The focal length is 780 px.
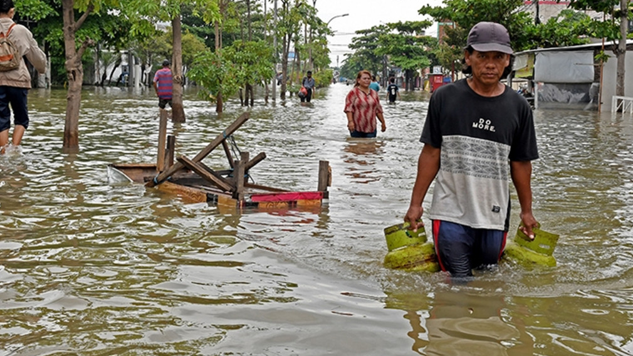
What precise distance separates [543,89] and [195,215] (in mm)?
30881

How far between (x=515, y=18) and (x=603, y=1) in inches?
277

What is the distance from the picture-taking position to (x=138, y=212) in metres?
7.24

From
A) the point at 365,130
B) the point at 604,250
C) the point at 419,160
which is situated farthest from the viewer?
the point at 365,130

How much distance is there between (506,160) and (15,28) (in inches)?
286

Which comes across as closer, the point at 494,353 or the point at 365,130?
the point at 494,353

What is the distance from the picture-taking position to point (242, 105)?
2928 centimetres

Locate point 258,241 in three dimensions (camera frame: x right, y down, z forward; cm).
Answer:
(-46, 50, 617)

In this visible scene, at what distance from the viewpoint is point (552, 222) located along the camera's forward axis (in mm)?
7282

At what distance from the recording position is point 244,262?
550 cm

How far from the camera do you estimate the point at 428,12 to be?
120ft

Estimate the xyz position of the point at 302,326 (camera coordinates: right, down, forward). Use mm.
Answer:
(-73, 775, 4088)

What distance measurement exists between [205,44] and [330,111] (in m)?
38.7

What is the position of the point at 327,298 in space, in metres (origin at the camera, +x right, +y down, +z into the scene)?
(0.07, 0.71, 4.64)

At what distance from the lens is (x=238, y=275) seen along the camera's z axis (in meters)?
5.11

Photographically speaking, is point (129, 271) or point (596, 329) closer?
point (596, 329)

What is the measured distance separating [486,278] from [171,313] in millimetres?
1995

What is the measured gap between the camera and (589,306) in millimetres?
4497

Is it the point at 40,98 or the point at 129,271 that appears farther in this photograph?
the point at 40,98

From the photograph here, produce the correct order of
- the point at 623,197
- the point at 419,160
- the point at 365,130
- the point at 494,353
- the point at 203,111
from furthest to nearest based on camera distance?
1. the point at 203,111
2. the point at 365,130
3. the point at 623,197
4. the point at 419,160
5. the point at 494,353

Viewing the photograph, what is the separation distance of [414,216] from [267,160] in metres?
7.11

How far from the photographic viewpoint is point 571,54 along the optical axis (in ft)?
112

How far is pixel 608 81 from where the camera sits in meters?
32.5
